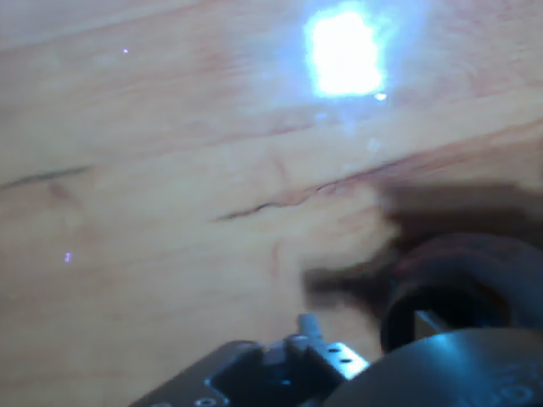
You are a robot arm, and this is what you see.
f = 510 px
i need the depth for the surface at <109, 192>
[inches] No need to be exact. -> 16
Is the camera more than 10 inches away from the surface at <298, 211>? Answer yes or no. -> yes
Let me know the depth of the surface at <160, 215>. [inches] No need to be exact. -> 16
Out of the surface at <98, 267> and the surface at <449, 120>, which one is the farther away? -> surface at <98, 267>
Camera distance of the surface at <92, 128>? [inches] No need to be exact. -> 16
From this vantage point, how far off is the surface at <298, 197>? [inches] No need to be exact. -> 15
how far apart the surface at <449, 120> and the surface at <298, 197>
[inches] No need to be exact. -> 5
